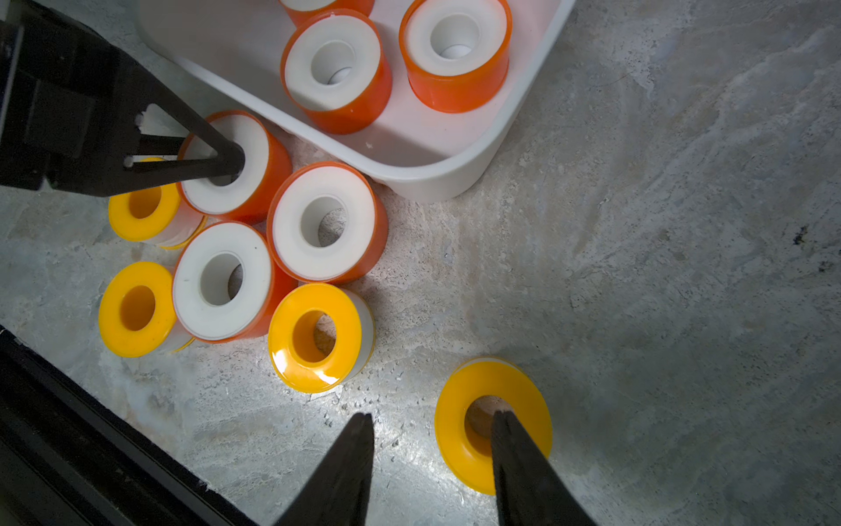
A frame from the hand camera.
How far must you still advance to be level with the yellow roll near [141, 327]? Approximately 9 cm.
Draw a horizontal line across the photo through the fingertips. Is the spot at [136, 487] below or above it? Below.
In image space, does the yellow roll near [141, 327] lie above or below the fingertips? Above.
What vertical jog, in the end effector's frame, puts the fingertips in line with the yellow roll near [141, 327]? 4 cm down.
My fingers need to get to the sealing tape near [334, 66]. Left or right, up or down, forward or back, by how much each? 7 cm to the left, 11 cm up, 18 cm forward.
